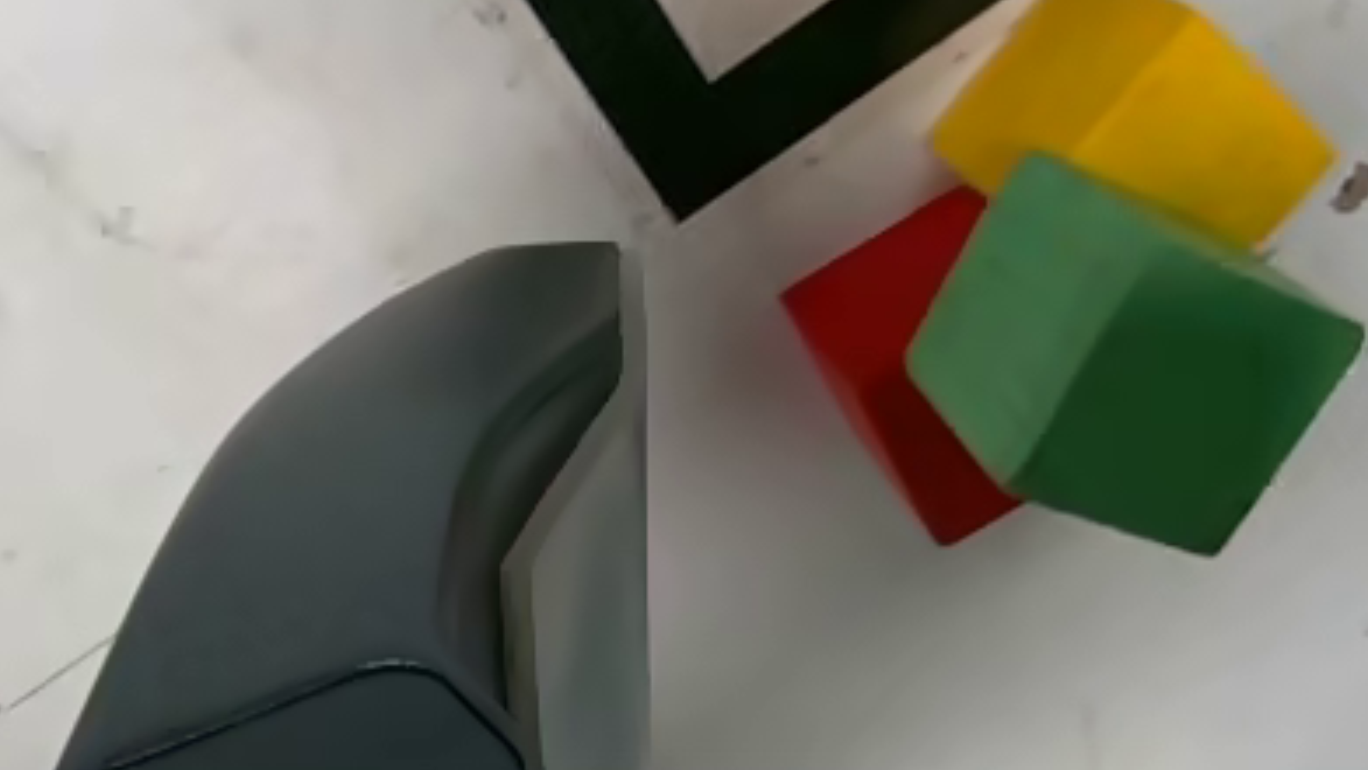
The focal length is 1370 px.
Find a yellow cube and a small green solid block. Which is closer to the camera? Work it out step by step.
Yellow cube: at (1114, 78), depth ≈ 21.1 cm
Small green solid block: at (1121, 362), depth ≈ 18.4 cm
Depths: 18.4 < 21.1
Closer to the camera: small green solid block
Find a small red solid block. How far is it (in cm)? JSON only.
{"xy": [858, 309], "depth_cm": 24.1}
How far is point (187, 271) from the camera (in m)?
0.229
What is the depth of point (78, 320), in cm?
23.0
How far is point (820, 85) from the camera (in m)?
0.235
